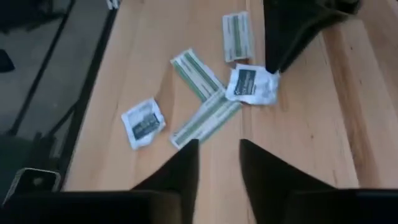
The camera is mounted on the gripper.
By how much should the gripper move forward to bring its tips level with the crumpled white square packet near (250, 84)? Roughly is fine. 14 cm
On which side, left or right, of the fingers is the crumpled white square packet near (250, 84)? right
